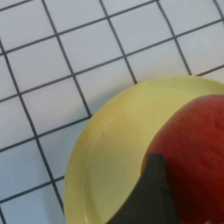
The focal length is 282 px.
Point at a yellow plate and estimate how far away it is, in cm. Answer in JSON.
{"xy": [111, 149], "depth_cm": 24.4}
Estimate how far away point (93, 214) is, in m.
0.236
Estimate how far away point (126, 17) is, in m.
0.266
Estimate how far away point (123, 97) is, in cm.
23.4
